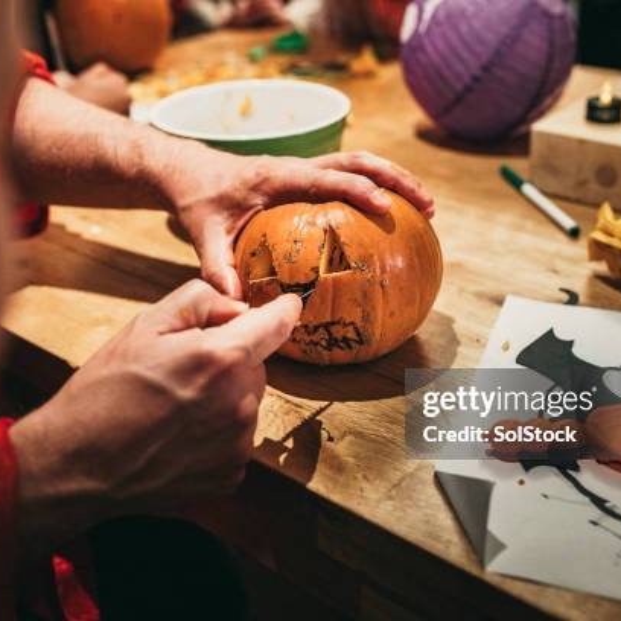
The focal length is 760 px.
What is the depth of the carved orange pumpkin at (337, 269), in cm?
87.9
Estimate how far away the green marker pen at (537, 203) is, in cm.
131.2
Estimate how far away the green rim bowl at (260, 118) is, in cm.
132.7
